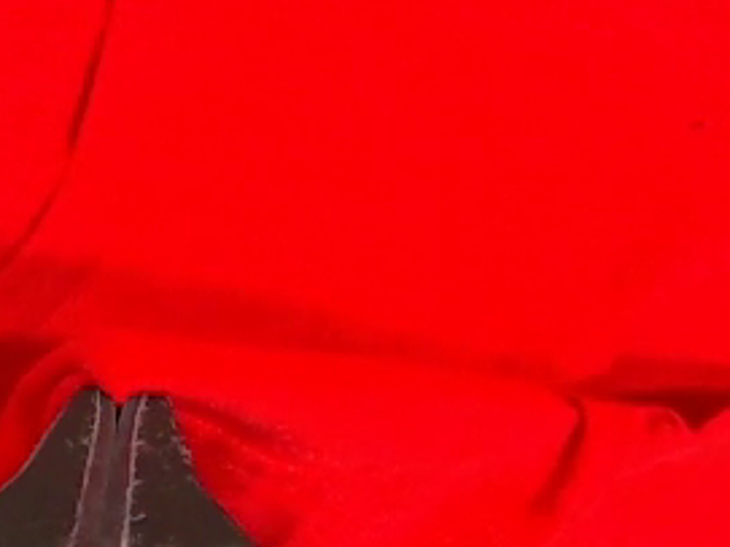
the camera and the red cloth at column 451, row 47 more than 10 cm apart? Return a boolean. true
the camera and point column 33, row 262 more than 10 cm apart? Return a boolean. true
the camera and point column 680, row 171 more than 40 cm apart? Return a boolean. false
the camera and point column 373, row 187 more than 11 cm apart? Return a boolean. true
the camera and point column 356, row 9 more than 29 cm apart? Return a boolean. false
